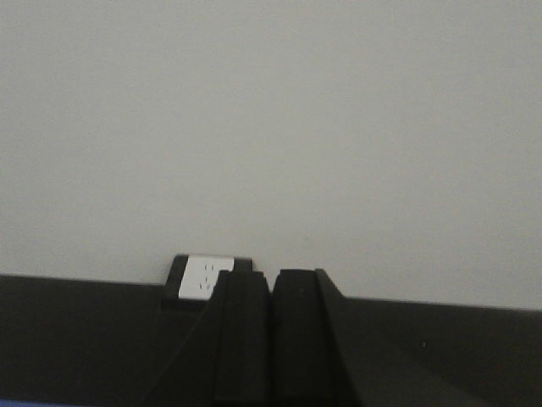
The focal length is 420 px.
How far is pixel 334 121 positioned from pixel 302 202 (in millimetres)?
155

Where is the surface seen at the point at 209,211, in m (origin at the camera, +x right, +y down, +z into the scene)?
(-0.115, 0.041, 0.787)

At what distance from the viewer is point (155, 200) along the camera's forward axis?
2.596 feet

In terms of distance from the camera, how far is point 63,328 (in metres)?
0.690

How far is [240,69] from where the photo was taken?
73.2 centimetres

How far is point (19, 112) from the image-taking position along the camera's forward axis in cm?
78.0

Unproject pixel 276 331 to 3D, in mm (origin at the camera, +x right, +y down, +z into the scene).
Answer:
(1, 31, 93)

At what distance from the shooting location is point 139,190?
790mm

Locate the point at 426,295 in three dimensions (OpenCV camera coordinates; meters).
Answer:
(0.289, 0.196, 0.784)

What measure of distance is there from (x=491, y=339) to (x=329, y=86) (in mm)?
486

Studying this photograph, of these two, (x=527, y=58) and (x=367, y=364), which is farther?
(x=527, y=58)

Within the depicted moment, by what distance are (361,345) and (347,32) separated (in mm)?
702

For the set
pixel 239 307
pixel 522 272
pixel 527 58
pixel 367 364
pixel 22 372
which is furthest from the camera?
pixel 522 272

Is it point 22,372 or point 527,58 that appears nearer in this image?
point 22,372

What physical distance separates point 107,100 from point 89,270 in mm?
339

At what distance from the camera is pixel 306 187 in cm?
76.1

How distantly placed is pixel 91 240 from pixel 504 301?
78.4 centimetres

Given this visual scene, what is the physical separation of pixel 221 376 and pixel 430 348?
65.5cm

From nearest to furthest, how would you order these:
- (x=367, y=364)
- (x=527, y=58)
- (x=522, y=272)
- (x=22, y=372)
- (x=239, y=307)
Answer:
(x=367, y=364), (x=239, y=307), (x=22, y=372), (x=527, y=58), (x=522, y=272)

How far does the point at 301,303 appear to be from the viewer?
0.335 feet

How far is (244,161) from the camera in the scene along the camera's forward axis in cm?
76.2

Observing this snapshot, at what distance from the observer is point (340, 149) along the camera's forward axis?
743mm

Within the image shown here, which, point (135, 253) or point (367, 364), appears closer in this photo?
point (367, 364)
